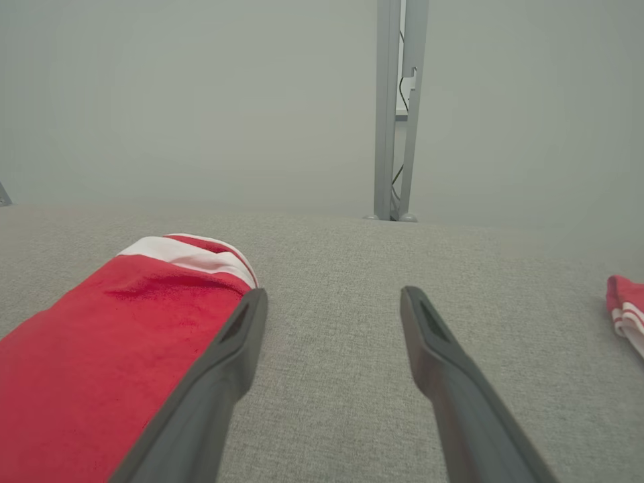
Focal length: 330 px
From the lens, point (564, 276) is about 0.262 metres away.
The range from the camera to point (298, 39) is 0.563 metres.
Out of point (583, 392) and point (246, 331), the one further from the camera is point (583, 392).
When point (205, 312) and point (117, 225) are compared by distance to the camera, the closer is point (205, 312).
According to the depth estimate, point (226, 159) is 0.691 metres from the camera.
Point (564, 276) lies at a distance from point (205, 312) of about 0.275 metres.
